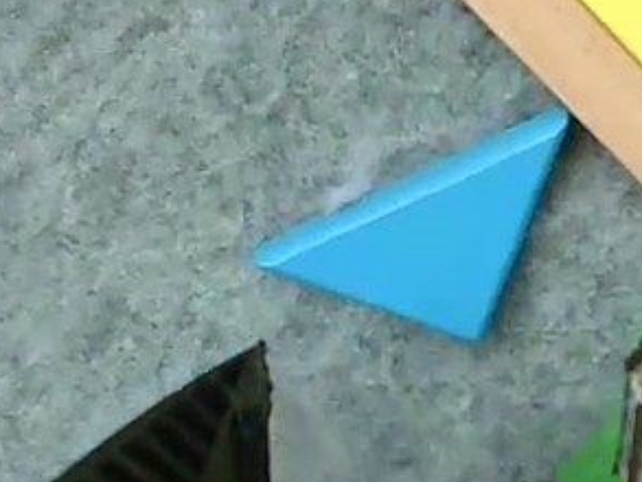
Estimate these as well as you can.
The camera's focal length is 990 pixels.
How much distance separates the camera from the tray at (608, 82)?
12.4 cm
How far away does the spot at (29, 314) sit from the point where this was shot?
15.5 cm
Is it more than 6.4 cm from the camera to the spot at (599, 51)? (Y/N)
Y
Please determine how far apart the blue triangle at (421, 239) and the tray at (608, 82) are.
3.1 cm
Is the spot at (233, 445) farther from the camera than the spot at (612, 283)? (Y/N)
N
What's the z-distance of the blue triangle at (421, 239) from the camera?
13.4 cm
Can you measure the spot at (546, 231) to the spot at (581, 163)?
1.1 cm
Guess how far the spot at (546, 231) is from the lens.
14.0 cm
